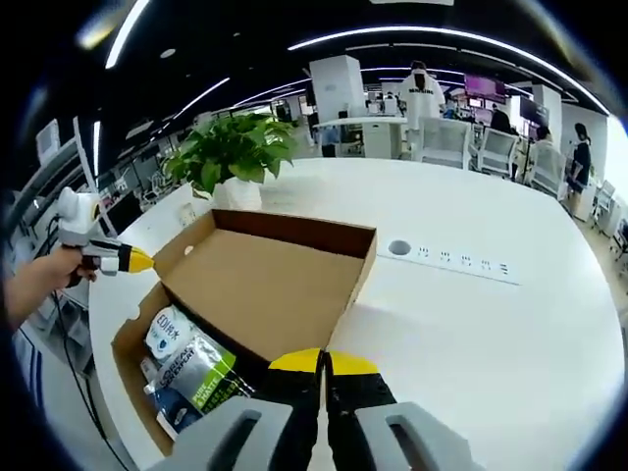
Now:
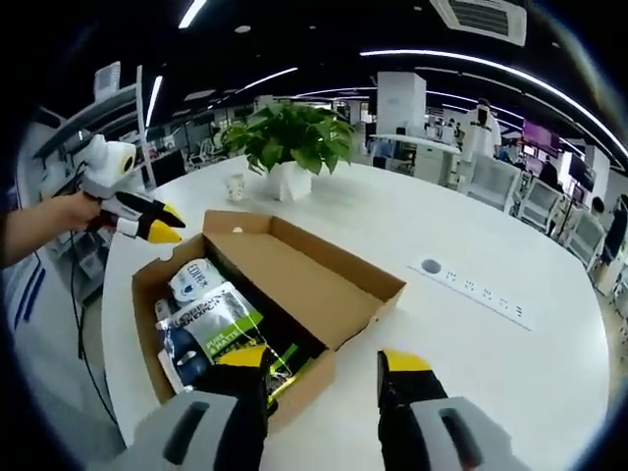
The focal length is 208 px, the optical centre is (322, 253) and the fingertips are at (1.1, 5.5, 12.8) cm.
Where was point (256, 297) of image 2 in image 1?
[221, 339]
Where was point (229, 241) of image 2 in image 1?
[184, 274]
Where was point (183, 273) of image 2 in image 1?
[155, 327]
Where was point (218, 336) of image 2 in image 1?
[201, 387]
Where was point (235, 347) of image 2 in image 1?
[219, 395]
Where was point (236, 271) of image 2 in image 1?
[197, 315]
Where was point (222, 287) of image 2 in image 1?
[192, 335]
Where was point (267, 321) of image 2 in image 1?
[240, 360]
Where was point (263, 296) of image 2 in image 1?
[225, 337]
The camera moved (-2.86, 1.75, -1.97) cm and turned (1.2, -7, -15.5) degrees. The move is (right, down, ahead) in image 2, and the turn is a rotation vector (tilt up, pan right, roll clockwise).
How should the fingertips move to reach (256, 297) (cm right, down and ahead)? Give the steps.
Match in image 1: (221, 339)
Lens distortion: too large to triangulate
Depth by eye ≈ 22.4 cm
Right of the camera ≈ -7.4 cm
Down from the camera ≈ 5.1 cm
From the fingertips = (right, down, depth) - fingertips = (-7.4, 5.1, 22.4) - (1.1, 5.5, 12.8) = (-8.5, -0.4, 9.6) cm
Between the fingers? no
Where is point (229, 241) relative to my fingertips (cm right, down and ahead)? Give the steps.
Match in image 1: (184, 274)
Lens distortion: too large to triangulate
Depth by eye ≈ 31.0 cm
Right of the camera ≈ -14.9 cm
Down from the camera ≈ -1.8 cm
From the fingertips = (right, down, depth) - fingertips = (-14.9, -1.8, 31.0) - (1.1, 5.5, 12.8) = (-16.0, -7.3, 18.2) cm
Between the fingers? no
